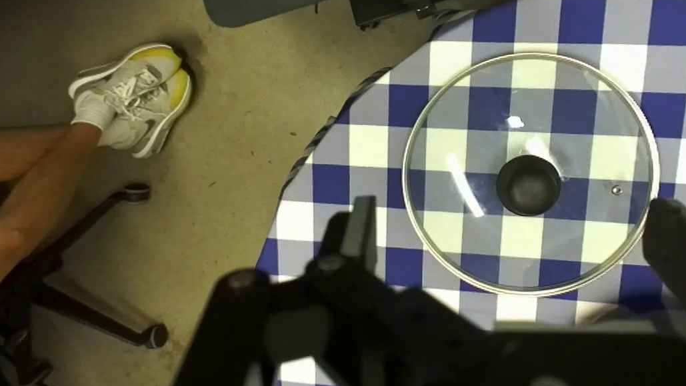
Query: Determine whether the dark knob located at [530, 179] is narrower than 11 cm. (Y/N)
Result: Y
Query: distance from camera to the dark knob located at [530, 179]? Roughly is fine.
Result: 45 cm or so.
